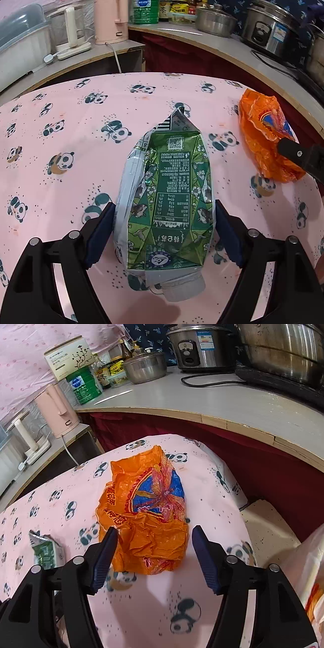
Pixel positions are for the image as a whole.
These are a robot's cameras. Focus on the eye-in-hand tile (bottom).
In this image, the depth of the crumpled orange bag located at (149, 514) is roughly 13.3 cm.
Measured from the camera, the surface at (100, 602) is 10.8 cm away.
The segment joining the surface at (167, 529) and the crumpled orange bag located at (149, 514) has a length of 2.2 cm.
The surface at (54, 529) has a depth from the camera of 18.3 cm.
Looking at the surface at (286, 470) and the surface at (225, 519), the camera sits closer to the surface at (225, 519).
